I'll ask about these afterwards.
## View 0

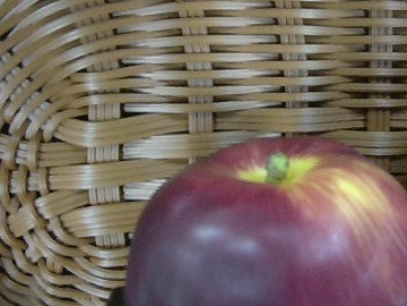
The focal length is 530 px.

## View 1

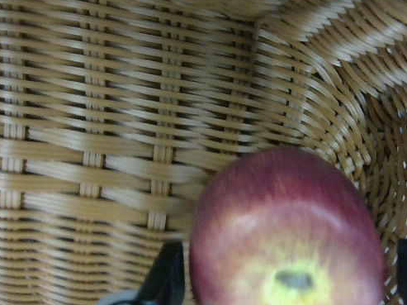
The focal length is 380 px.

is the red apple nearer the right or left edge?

Right

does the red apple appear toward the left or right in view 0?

Right

